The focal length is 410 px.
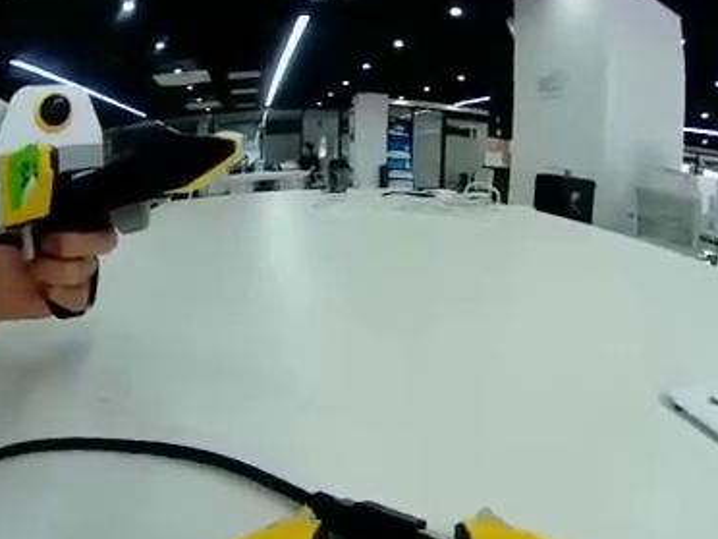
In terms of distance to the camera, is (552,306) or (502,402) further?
(552,306)

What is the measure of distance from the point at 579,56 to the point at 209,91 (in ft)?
17.022

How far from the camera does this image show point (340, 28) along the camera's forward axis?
13.105 ft

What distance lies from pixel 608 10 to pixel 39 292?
9.885ft

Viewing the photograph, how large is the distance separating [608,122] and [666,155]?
2.205ft

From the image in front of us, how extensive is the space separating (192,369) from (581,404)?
0.742ft

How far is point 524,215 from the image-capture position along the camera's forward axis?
1017mm

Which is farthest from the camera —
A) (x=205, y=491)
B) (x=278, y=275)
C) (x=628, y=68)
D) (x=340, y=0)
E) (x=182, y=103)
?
(x=182, y=103)

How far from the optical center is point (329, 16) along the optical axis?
3.707m

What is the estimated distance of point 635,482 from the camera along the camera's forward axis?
0.126m

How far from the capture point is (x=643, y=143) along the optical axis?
2.171 meters

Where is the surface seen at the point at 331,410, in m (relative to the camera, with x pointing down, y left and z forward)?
(0.068, 0.014, 0.190)

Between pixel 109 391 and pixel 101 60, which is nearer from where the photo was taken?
pixel 109 391

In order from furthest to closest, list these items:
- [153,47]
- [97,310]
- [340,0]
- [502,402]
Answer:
1. [153,47]
2. [340,0]
3. [97,310]
4. [502,402]

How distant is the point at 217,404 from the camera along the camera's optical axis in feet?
0.632

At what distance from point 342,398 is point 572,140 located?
2.762m

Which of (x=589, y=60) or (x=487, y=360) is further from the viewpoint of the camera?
(x=589, y=60)

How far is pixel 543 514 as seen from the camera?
0.118m

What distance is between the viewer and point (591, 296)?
1.194 ft

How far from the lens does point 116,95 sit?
15.485ft

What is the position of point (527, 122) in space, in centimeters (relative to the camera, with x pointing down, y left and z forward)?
(-115.7, -125.0, 277.9)

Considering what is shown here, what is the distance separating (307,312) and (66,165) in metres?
0.212

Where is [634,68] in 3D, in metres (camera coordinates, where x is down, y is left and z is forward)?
(-1.427, -1.767, 2.021)
